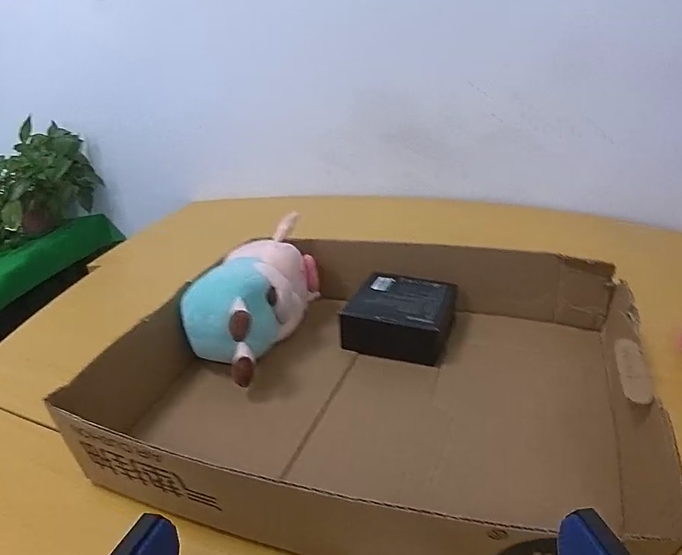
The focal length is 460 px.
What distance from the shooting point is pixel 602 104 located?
76.2 centimetres

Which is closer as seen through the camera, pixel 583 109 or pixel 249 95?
pixel 583 109

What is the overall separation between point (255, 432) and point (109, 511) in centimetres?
14.3

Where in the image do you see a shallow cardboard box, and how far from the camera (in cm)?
[290,505], 22.5 cm

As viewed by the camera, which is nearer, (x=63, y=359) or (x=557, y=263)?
(x=557, y=263)

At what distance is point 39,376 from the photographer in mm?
496

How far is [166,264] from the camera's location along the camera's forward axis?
30.39 inches

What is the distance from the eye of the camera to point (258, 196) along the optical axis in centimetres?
111.4

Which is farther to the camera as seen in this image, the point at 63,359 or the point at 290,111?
the point at 290,111

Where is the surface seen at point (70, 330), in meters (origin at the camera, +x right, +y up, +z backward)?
(-0.403, -0.058, -0.601)

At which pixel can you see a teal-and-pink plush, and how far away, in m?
(244,300), 0.412 m

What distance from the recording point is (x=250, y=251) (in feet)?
1.595

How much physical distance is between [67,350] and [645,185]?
106.3 cm

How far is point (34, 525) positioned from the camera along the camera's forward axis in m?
0.287

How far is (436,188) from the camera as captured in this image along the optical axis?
96.5 cm

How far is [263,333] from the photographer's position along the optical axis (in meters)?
0.434

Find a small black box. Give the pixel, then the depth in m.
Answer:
(400, 317), 0.429 m

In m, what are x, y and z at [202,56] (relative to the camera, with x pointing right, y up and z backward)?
(-0.332, 0.550, -0.995)

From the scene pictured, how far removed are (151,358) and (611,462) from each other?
41.3 cm

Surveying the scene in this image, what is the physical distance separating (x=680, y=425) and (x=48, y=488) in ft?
1.913
